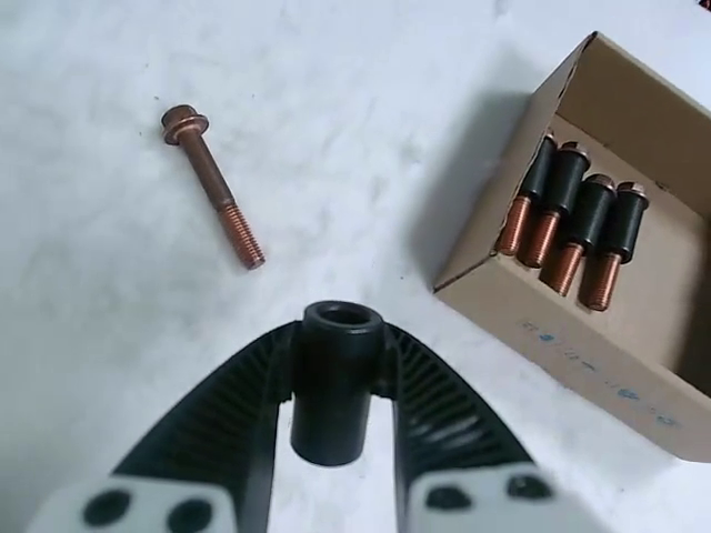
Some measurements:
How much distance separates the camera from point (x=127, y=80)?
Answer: ~0.227 metres
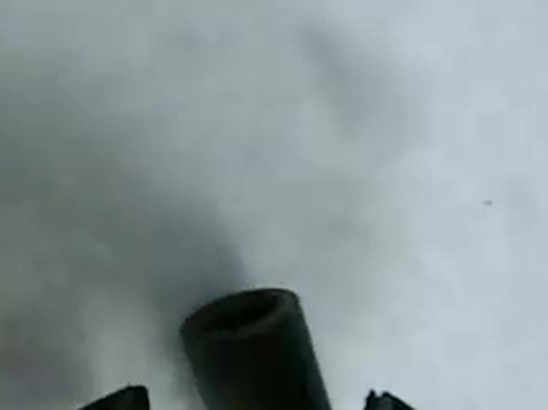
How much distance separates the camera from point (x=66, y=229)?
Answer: ~0.111 metres
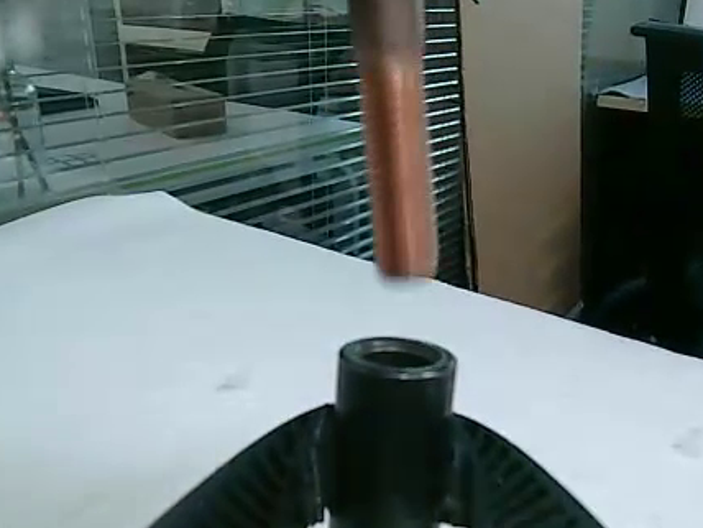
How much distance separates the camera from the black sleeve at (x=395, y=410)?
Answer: ~0.116 metres
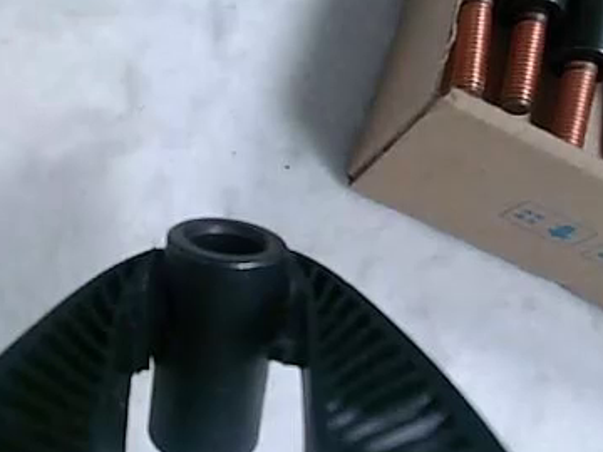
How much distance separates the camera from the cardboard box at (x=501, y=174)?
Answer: ~0.167 metres
